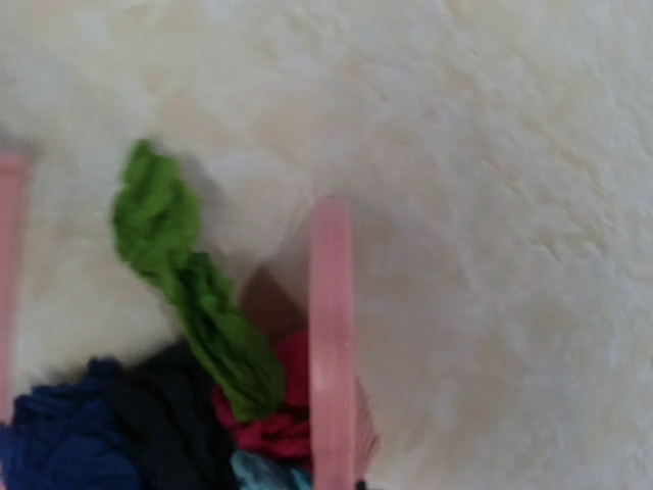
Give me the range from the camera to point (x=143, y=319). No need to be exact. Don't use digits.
one hundred ninety-one millimetres
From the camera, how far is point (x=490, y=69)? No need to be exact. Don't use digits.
two hundred sixty-seven millimetres
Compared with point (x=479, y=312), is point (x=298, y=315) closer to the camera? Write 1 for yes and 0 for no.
1
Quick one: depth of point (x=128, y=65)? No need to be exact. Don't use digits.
one hundred ninety-two millimetres
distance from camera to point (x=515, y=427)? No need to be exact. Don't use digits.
two hundred sixty-five millimetres
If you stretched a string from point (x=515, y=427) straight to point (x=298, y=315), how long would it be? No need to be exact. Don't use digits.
one hundred forty-three millimetres
